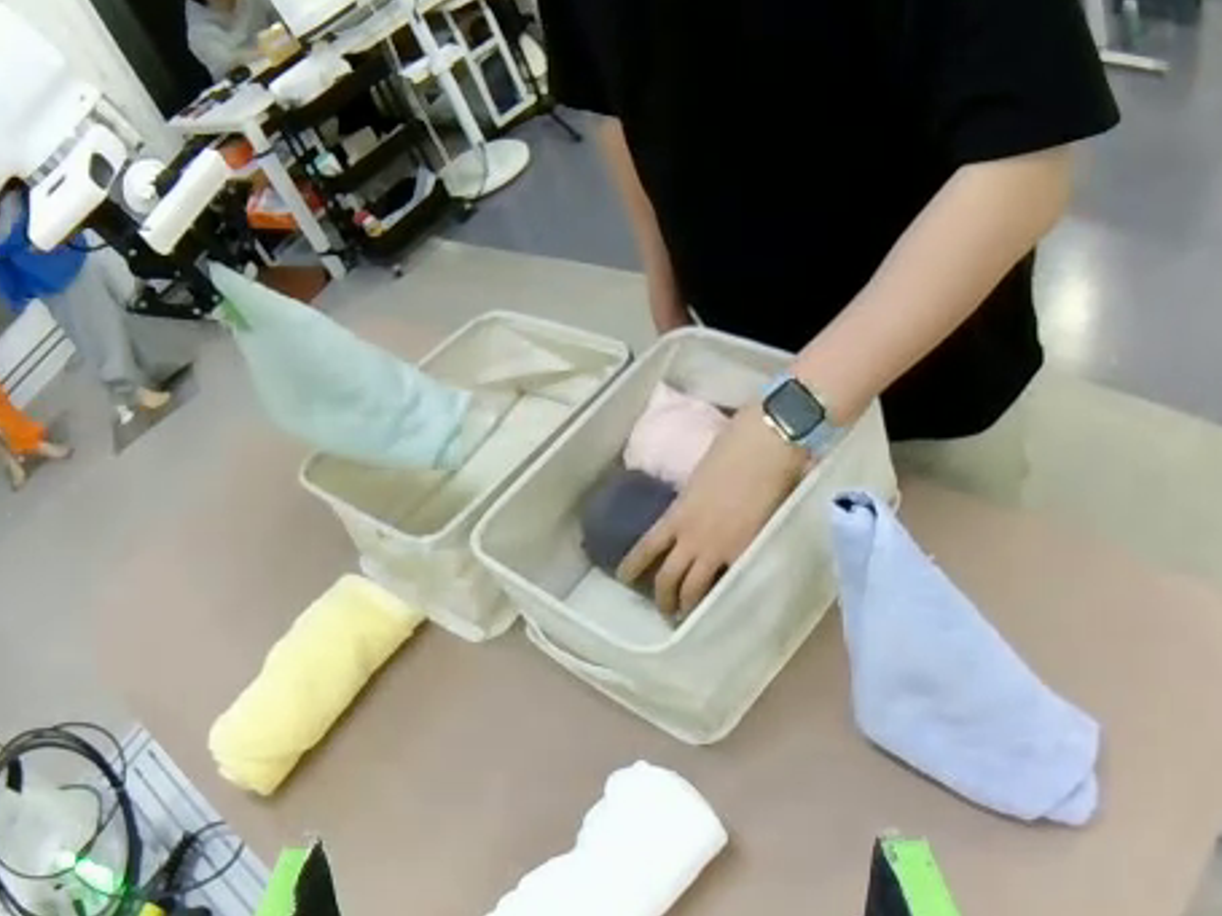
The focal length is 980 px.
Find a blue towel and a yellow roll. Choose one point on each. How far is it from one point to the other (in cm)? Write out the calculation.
Blue towel: pixel (944, 697), depth ≈ 59.7 cm
Yellow roll: pixel (353, 629), depth ≈ 84.8 cm
Offset across the image ≈ 44.2 cm
Depth offset = 84.8 - 59.7 = 25.1 cm
Straight-line distance = sqrt(offset across the image^2 + depth offset^2) = sqrt(44.2^2 + 25.1^2) = 50.8 cm
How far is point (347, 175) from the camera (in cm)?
302.3
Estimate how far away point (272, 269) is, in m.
3.533
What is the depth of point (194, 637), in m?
1.023
